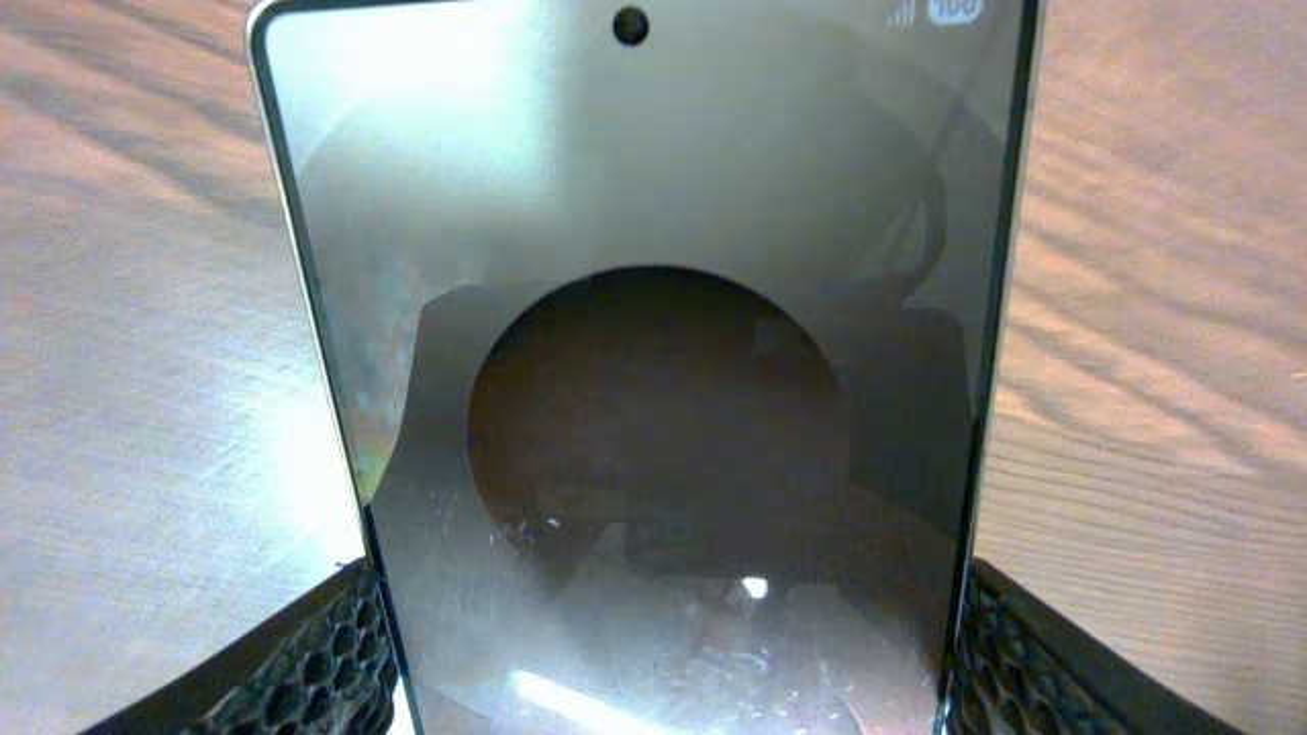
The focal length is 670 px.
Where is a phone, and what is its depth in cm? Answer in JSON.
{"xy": [650, 207], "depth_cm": 7.1}
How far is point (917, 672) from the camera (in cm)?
9.2
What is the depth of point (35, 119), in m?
0.156
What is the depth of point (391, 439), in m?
0.082
